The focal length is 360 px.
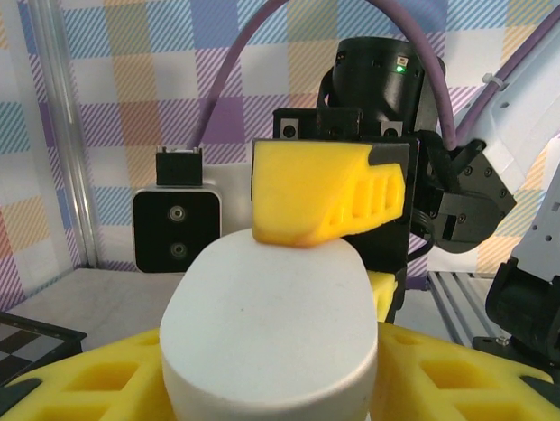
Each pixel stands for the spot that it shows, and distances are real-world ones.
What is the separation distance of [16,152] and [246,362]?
0.763 m

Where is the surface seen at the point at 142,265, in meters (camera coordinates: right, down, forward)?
(-0.066, 0.026, 0.168)

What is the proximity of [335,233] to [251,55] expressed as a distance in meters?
0.627

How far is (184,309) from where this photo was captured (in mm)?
65

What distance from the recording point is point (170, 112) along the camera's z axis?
0.698 meters

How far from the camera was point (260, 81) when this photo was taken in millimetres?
652

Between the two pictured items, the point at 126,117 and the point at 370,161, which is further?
the point at 126,117

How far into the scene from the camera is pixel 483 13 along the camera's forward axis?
1.859 ft

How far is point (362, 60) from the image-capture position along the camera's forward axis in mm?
210

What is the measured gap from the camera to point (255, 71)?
64.8cm

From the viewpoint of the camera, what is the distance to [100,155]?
0.751 m

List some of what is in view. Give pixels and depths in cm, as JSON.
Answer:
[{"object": "white oval charging case", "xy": [270, 334], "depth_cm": 5.9}]

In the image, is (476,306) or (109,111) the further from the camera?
(109,111)

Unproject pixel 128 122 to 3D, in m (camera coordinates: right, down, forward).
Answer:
(-0.312, -0.181, 0.720)

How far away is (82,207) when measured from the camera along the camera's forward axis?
767 mm

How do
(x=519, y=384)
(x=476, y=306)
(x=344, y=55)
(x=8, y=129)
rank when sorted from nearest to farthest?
(x=519, y=384) < (x=344, y=55) < (x=476, y=306) < (x=8, y=129)

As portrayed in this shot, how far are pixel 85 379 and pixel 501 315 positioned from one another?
396mm

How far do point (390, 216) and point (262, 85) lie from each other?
0.587 metres
